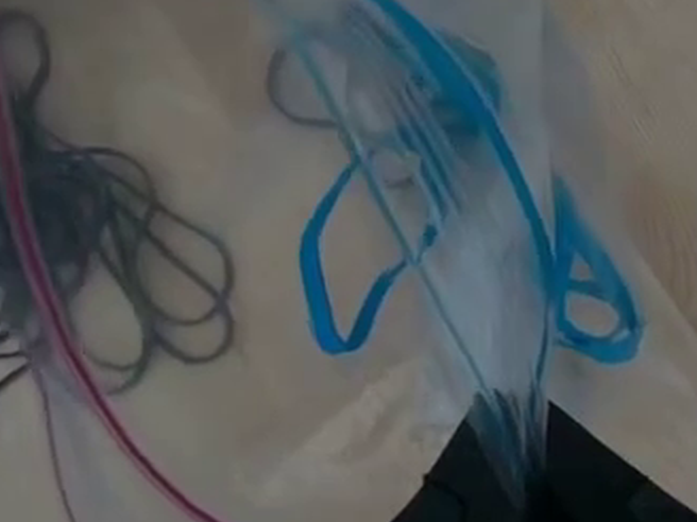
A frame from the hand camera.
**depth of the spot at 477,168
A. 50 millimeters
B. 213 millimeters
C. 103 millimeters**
B

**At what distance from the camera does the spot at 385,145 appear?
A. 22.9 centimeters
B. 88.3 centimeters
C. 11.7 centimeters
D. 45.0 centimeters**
A

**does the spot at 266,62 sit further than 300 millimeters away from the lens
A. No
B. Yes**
A

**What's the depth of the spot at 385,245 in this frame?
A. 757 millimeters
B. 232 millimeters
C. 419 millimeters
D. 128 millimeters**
B

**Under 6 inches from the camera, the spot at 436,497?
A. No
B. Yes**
B

